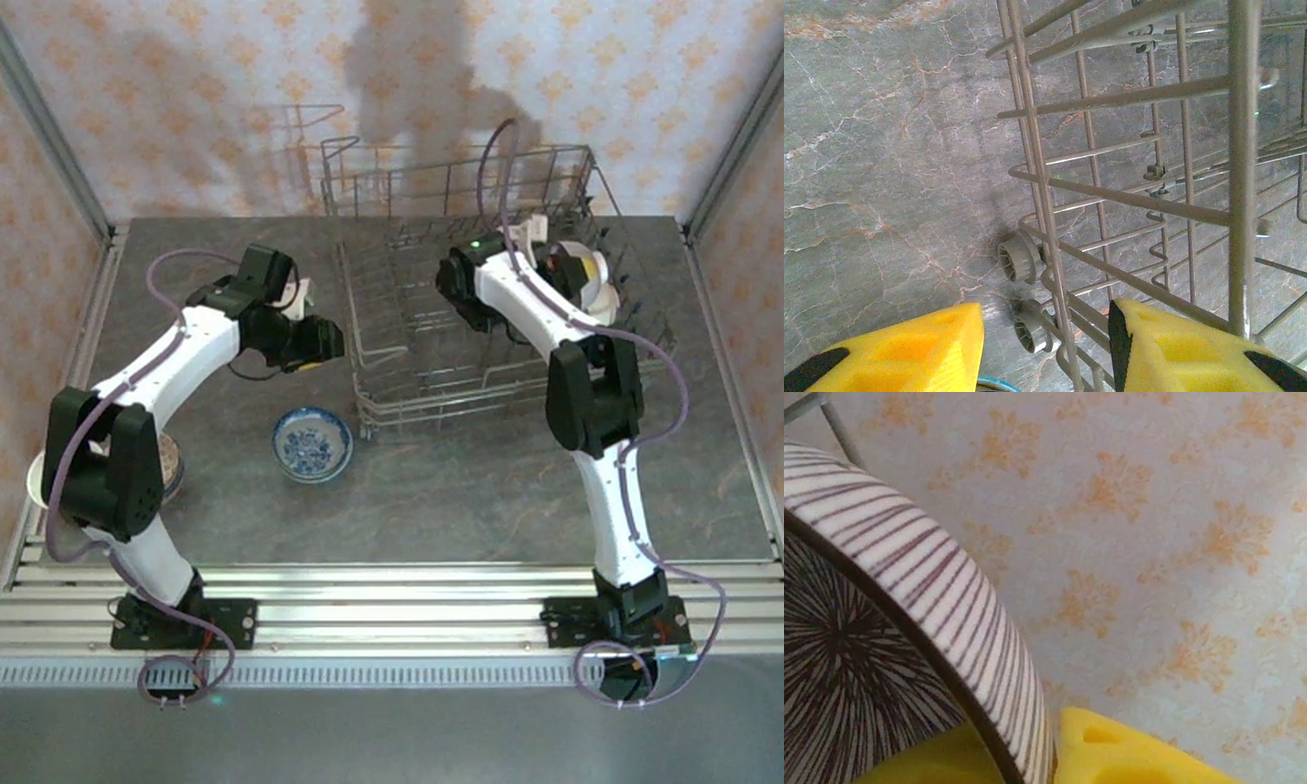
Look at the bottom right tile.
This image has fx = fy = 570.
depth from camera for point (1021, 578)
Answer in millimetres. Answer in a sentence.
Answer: Along the camera's viewing axis, point (1021, 578) is 459 millimetres out.
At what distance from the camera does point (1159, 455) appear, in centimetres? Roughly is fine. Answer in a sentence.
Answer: The camera is separated from point (1159, 455) by 41 centimetres.
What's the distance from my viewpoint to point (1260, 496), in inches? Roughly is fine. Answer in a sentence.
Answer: Point (1260, 496) appears at a camera distance of 16 inches.
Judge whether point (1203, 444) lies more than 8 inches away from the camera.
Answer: yes
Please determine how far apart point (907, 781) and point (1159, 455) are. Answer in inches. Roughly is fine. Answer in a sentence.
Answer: Taking depth into account, point (907, 781) and point (1159, 455) are 15 inches apart.
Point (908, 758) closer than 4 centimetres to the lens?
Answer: no
